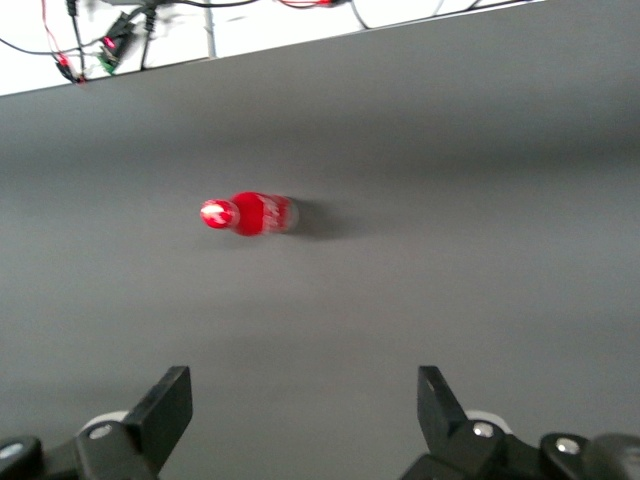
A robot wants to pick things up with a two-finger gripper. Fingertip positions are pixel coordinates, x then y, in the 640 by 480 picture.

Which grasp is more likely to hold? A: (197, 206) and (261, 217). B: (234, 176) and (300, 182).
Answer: A

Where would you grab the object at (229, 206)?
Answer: [[234, 239], [237, 190]]

